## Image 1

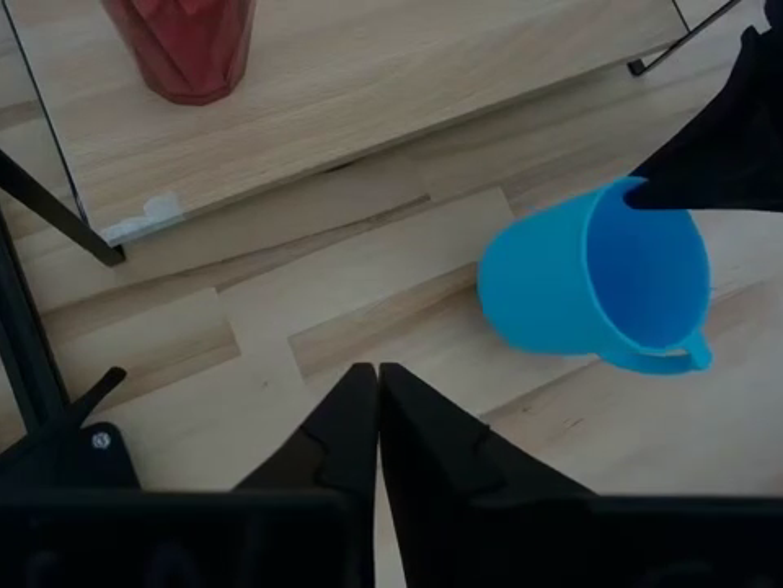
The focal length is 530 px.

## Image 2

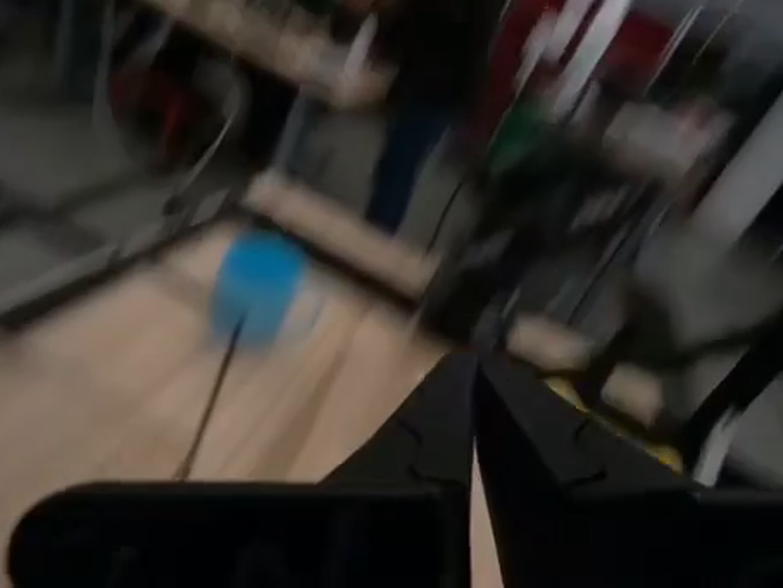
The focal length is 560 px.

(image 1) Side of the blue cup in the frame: right.
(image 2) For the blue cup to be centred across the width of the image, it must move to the right.
